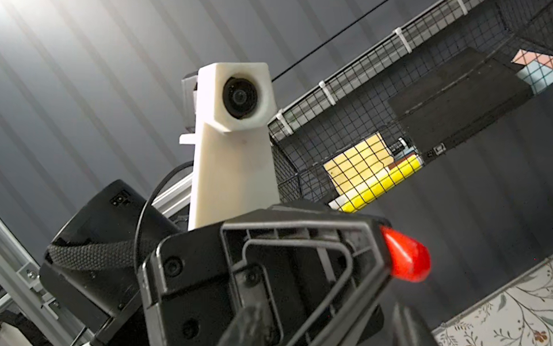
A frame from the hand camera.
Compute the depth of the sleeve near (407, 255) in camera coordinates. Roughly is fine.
4 in
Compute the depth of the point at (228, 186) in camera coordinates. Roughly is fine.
7 in
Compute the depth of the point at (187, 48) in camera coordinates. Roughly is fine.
21 in
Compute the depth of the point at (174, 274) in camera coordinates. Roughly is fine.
6 in
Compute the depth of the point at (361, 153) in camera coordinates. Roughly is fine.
18 in
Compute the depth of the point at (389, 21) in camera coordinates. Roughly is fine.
20 in
